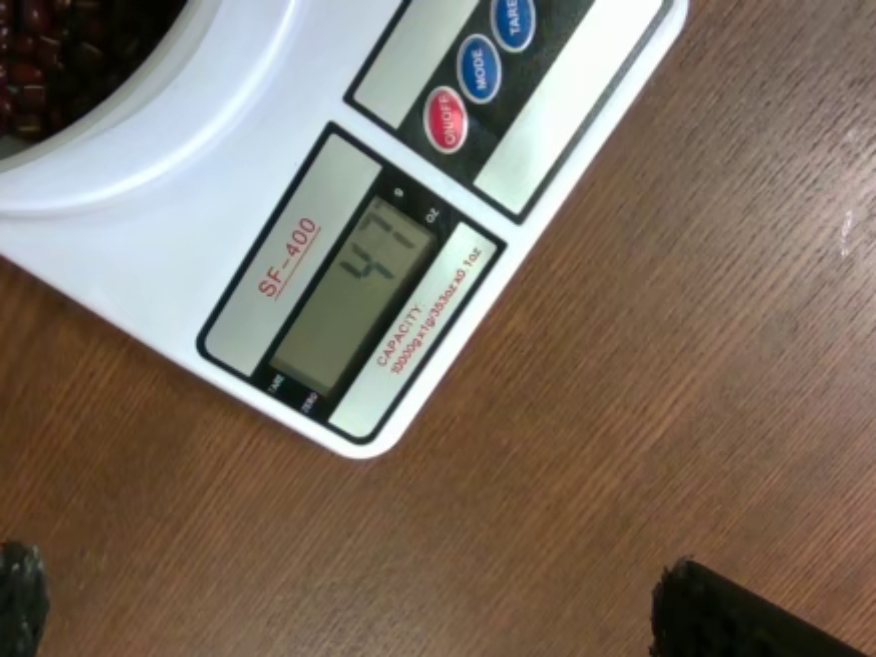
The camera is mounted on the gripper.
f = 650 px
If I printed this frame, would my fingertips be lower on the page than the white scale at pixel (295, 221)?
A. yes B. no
A.

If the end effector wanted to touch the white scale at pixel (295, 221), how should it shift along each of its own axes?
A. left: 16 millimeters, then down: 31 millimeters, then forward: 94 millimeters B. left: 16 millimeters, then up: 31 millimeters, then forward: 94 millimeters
B.

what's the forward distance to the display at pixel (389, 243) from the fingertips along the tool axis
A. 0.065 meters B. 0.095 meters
B.

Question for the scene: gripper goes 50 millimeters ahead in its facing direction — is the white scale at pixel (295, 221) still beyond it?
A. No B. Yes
B.

